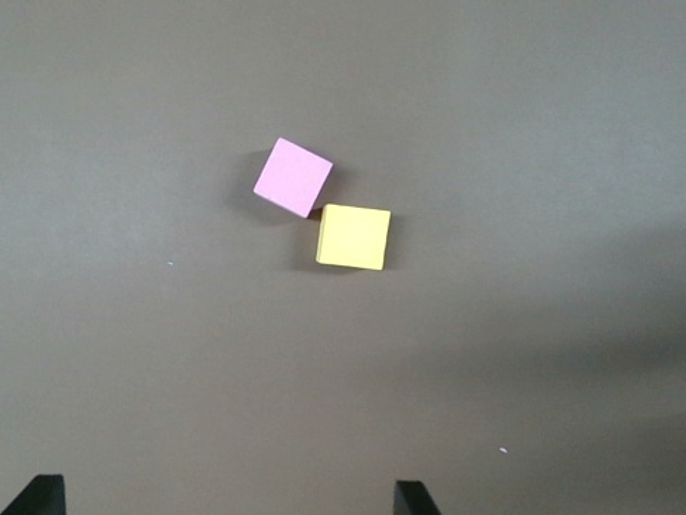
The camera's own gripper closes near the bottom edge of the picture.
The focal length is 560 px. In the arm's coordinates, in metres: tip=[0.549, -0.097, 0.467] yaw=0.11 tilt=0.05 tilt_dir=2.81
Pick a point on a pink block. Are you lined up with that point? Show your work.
Pink block: pixel (294, 175)
Going straight down, the gripper lands at: (275, 324)
Gap right in the image: about 0.024 m
Gap up in the image: about 0.156 m
Image right, in the arm's axes = (cos(yaw), sin(yaw)) = (cos(0.11), sin(0.11)) = (0.994, 0.110)
Image up, in the arm's axes = (-sin(yaw), cos(yaw)) = (-0.110, 0.994)
Move = gap right * image right + gap up * image up = 0.024 * (0.994, 0.110) + 0.156 * (-0.110, 0.994) = (0.007, 0.158) m
Goal = tip + move = (0.549, -0.097) + (0.007, 0.158) = (0.556, 0.061) m
Distance to move = sqrt(0.007^2 + 0.158^2) = 0.158 m
Lined up (within 0.02 m)? 0.158 >= 0.02, so no
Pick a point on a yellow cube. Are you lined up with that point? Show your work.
Yellow cube: pixel (352, 232)
Going straight down, the gripper lands at: (275, 324)
Gap right in the image: about 0.080 m
Gap up in the image: about 0.098 m
Image right, in the arm's axes = (cos(yaw), sin(yaw)) = (cos(0.11), sin(0.11)) = (0.994, 0.110)
Image up, in the arm's axes = (-sin(yaw), cos(yaw)) = (-0.110, 0.994)
Move = gap right * image right + gap up * image up = 0.080 * (0.994, 0.110) + 0.098 * (-0.110, 0.994) = (0.069, 0.106) m
Goal = tip + move = (0.549, -0.097) + (0.069, 0.106) = (0.618, 0.009) m
Distance to move = sqrt(0.069^2 + 0.106^2) = 0.126 m
Lined up (within 0.02 m)? 0.126 >= 0.02, so no
